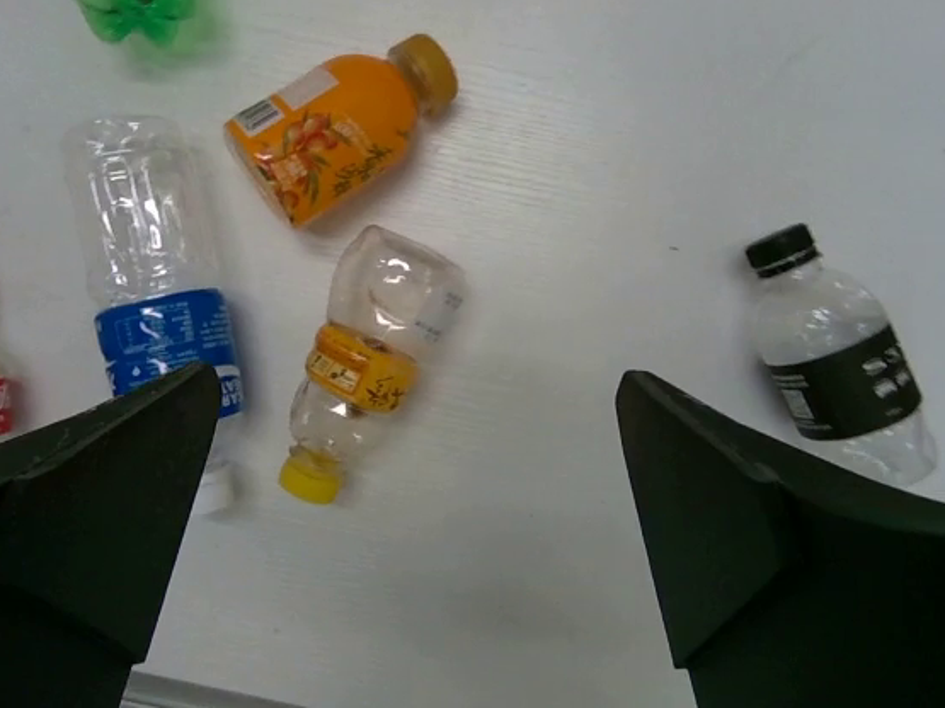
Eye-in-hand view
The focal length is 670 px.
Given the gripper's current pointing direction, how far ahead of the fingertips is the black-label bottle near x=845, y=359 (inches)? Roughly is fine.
around 4 inches
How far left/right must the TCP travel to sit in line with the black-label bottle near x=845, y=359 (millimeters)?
right: 200 millimeters
